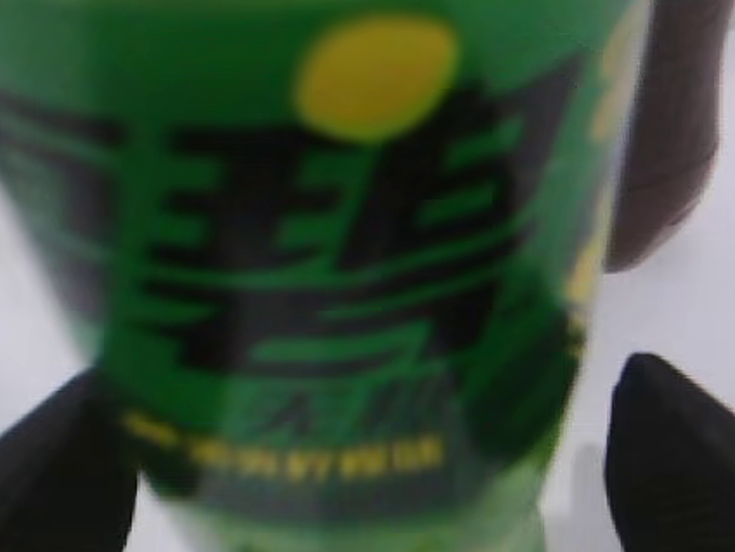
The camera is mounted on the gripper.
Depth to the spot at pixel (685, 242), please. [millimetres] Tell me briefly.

Depth: 198 millimetres.

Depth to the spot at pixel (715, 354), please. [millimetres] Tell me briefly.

Depth: 175 millimetres.

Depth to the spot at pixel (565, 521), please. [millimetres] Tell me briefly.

Depth: 155 millimetres.

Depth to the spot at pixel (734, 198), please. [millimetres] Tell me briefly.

Depth: 207 millimetres.

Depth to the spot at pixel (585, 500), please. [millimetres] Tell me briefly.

Depth: 157 millimetres.

